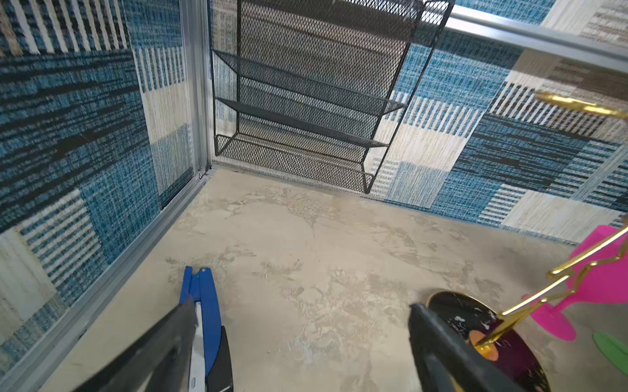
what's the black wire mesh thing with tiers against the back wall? it's a mesh rack with shelves.
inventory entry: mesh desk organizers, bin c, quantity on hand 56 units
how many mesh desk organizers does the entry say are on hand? the entry says 56 units are on hand.
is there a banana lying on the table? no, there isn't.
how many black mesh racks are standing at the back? there's one black mesh rack at the back.
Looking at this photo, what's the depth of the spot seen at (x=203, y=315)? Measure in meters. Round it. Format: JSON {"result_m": 0.26}
